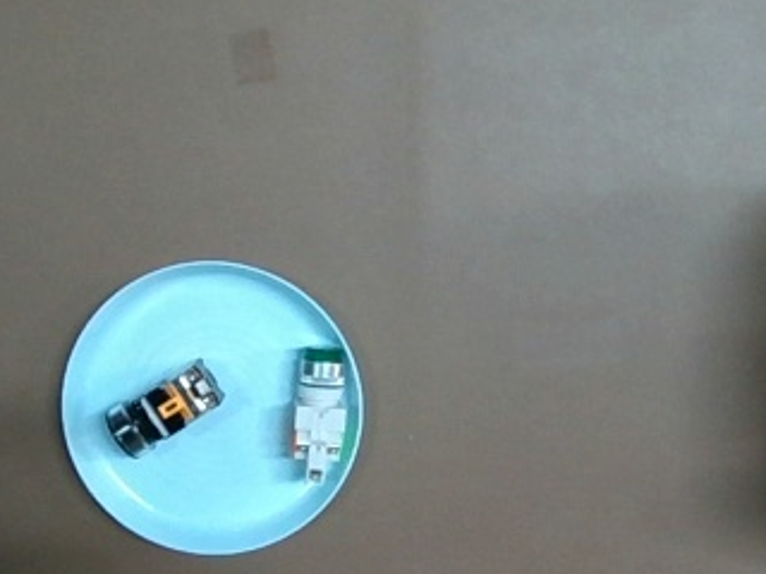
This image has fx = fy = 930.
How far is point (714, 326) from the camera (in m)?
0.590
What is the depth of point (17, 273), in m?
0.570
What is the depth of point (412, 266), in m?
0.578
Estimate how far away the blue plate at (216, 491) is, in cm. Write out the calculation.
Real span: about 18.7 cm
Edge pixels: (61, 407), (362, 407)
Apparent span = 362 - 61 = 301 px
Depth = focal length * real span / apparent span = 930 * 18.7 / 301 = 57.8 cm
